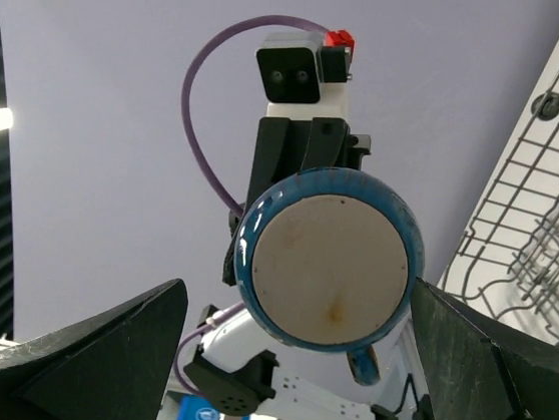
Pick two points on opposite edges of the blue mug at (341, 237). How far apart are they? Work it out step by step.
True span ≈ 7.7 cm
Edge pixels: (288, 344), (372, 176)
Span in the image = √((372 − 288)² + (344 − 176)²) = 188 px
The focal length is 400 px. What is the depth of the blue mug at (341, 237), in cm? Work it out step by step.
Depth = focal length × true span ÷ span in the image = 400 × 7.7 ÷ 188 = 16.4 cm
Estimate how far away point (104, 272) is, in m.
0.84
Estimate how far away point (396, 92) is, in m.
0.68
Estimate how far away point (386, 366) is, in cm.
95.6
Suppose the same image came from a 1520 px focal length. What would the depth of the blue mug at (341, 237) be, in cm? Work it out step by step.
Depth = focal length × true span ÷ span in the image = 1520 × 7.7 ÷ 188 = 62.3 cm
